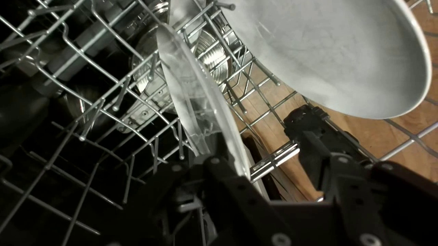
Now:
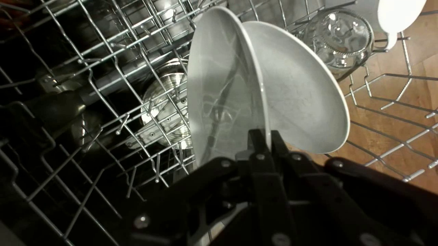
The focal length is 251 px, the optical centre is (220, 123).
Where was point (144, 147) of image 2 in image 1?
[138, 130]
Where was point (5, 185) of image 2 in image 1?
out of view
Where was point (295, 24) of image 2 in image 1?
out of view
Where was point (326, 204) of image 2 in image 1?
on the gripper
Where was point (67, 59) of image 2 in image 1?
[5, 40]
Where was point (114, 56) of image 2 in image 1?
[63, 23]
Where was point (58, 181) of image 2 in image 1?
[35, 200]
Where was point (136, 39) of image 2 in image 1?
out of view
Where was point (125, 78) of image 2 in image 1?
[83, 53]
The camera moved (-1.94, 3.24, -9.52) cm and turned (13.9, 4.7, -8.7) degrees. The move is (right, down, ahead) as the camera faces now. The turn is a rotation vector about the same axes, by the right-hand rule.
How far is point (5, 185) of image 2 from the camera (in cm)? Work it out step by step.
In image 1: out of view, so can't triangulate
Estimated depth ~ 23.4 cm
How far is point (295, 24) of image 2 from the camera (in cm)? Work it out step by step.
In image 1: out of view, so can't triangulate
Estimated depth ~ 38.3 cm
